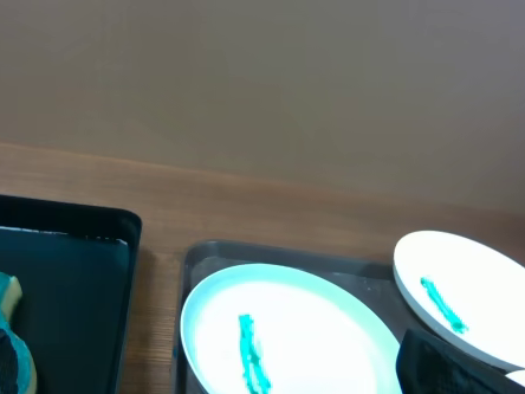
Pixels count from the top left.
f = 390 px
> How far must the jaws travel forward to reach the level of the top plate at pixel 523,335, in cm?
22.1 cm
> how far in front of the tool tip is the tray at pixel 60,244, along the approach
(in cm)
26.5 cm
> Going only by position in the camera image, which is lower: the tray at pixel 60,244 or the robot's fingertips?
the robot's fingertips
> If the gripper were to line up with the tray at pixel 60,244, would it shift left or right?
left
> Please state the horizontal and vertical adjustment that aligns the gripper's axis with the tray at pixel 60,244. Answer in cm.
left by 14.9 cm / down by 12.6 cm
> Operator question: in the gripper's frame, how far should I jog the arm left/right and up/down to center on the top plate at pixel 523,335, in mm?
right by 320 mm / down by 207 mm
